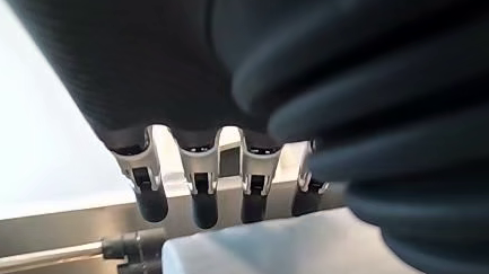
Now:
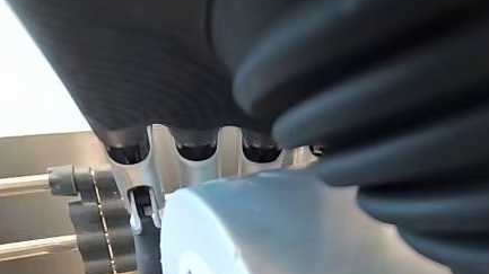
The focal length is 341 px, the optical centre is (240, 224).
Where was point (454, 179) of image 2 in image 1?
on the gripper
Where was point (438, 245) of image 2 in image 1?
on the gripper
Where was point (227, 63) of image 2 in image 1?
on the gripper
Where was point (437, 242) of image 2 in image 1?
on the gripper
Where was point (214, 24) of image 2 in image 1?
on the gripper
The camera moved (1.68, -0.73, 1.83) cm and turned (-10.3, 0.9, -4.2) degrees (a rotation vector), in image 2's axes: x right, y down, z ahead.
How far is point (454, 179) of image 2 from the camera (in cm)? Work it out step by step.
Same point in image 1: it moves with the camera, so can't triangulate
Depth ~ 5.5 cm
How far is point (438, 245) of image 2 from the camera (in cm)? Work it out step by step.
Same point in image 1: it moves with the camera, so can't triangulate
Depth ~ 6.2 cm
